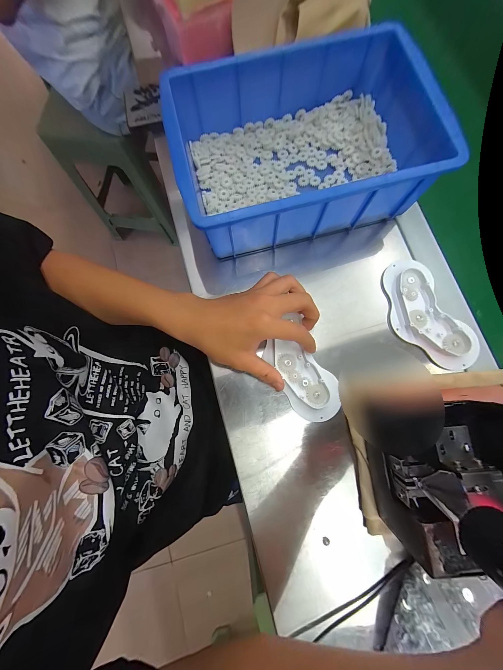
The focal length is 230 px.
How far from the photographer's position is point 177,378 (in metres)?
0.333

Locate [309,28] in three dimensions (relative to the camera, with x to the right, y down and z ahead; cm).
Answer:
(7.8, -41.4, 30.4)

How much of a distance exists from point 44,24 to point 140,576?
170.2cm

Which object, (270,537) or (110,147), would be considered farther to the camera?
(110,147)

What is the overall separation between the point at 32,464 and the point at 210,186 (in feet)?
1.180

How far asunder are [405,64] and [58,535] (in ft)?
1.974

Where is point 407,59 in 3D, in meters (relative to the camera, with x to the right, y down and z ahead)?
(0.184, -0.325, 0.266)

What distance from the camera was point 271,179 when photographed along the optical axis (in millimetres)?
321

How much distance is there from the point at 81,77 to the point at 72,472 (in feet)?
2.876

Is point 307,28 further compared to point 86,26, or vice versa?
point 86,26

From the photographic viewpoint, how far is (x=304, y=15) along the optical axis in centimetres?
29.2

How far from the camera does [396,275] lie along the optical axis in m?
0.294

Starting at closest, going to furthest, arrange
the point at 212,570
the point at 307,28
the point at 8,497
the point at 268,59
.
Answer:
the point at 8,497 → the point at 268,59 → the point at 307,28 → the point at 212,570

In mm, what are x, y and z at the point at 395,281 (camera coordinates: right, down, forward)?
(188, -69, 293)

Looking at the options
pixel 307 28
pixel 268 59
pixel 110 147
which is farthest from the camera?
pixel 110 147

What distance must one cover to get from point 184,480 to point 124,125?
0.952 m

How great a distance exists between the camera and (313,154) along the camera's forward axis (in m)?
0.325

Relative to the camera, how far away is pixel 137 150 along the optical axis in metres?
0.758

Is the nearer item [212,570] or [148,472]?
[148,472]

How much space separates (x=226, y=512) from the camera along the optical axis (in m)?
0.992

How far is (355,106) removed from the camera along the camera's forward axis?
1.046ft

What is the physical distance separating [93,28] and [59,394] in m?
0.843

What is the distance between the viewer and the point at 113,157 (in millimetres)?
780
